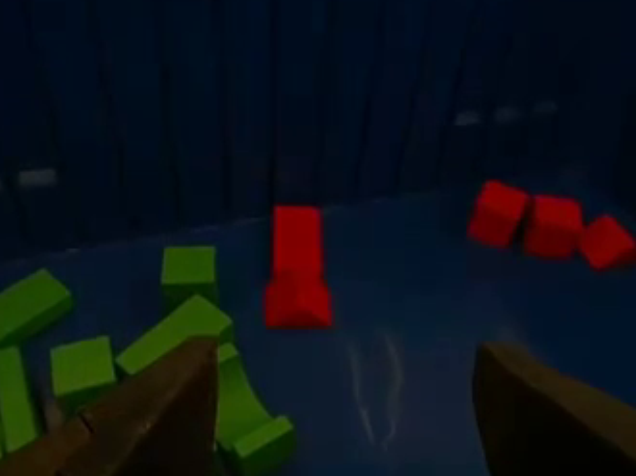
If a marble started at the red brick at (x=609, y=245) and rolled straight toward the right edge of the photo, would it cross the photo's centre line? no
Seen from the wrist camera, if the arm fetches the red block at (x=554, y=230) and brings it back to the gripper's starting point, is the trip back a move to the left? yes
Nudging the red block at (x=554, y=230) sideways with fingers on its right side in the camera's view: away from the gripper or toward the gripper? toward the gripper
